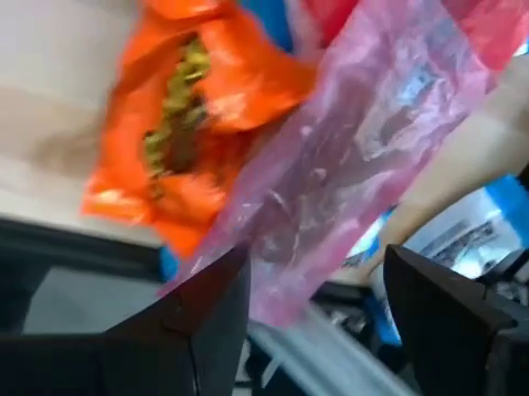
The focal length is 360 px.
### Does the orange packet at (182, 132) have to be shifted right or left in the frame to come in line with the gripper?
right

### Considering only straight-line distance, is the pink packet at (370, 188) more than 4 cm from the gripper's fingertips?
Nope

